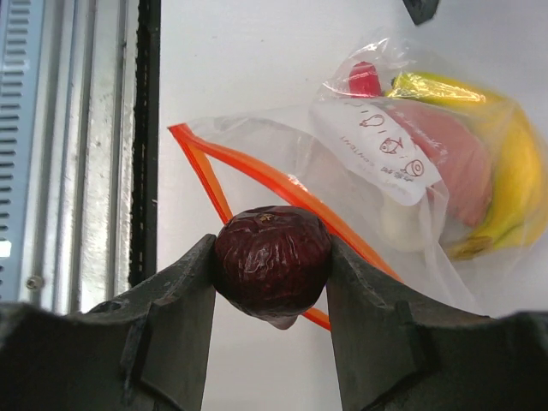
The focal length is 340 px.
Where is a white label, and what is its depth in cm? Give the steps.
Location: (364, 137)
Edge pixels: (328, 102), (423, 195)
Apparent span = sqrt((423 - 328)^2 + (195 - 102)^2) = 133 px
Real span: about 7.4 cm
Depth = focal length * real span / apparent span = 340 * 7.4 / 133 = 18.9 cm
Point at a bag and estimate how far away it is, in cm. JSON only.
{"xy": [417, 163], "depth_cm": 18.6}
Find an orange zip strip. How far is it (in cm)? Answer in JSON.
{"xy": [194, 147], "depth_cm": 19.8}
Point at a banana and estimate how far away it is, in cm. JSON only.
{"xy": [516, 218], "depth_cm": 25.3}
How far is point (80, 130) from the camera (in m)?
0.30
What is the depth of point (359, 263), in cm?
10.9
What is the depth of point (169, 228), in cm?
29.2
